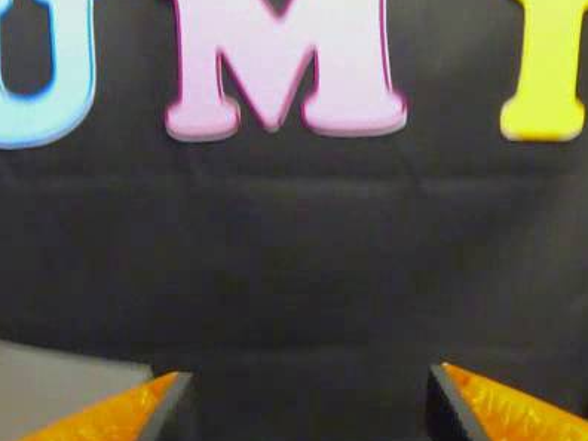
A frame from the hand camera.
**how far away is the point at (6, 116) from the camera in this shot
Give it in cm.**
65 centimetres

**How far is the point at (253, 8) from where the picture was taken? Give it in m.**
0.57 metres

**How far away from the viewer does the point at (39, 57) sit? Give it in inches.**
24 inches

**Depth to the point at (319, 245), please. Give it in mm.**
694 millimetres

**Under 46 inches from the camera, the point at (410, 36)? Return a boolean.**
true

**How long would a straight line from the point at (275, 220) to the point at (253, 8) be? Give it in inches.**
13 inches

